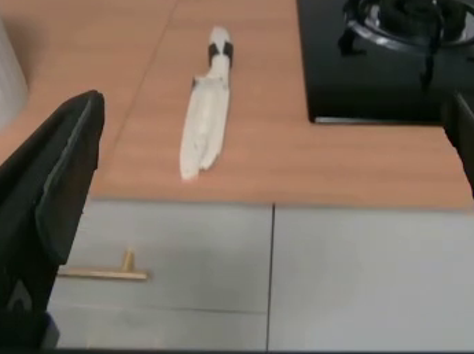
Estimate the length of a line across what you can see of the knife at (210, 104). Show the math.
Physical span ≈ 4.3 cm
Edge pixels: (189, 101), (228, 107)
Apparent span = √((228 − 189)² + (107 − 101)²) = 39 px
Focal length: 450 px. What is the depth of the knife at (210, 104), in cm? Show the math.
Depth = focal length × physical span / apparent span = 450 × 4.3 / 39 = 49.6 cm
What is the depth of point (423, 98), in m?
0.487
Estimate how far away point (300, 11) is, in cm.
66.0
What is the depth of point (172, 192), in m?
0.384
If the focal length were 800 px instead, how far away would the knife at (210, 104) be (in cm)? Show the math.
Depth = focal length × physical span / apparent span = 800 × 4.3 / 39 = 88.2 cm
